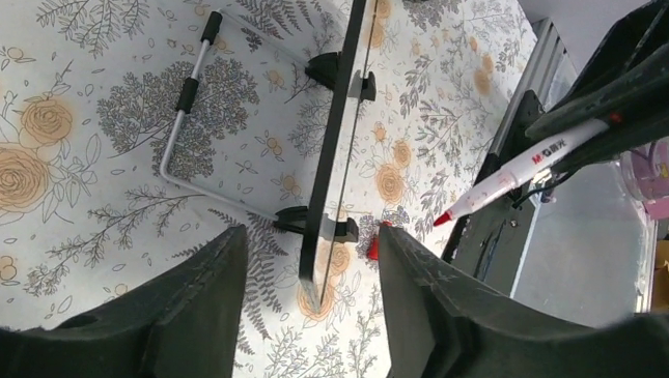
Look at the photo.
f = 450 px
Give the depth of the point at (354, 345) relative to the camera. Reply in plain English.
Relative to the camera, the point at (354, 345) sits at a depth of 40 cm.
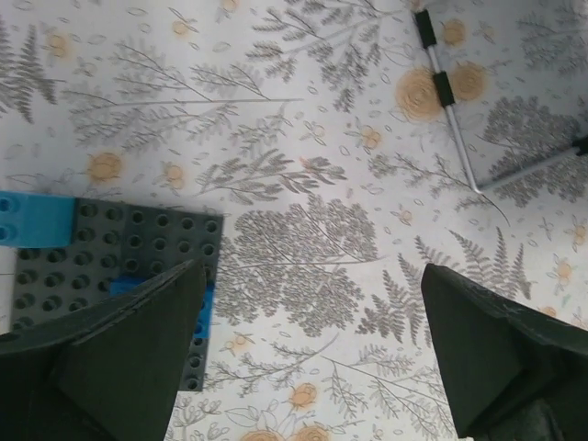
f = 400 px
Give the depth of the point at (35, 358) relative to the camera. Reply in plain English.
Relative to the camera, the point at (35, 358) sits at a depth of 6 cm.
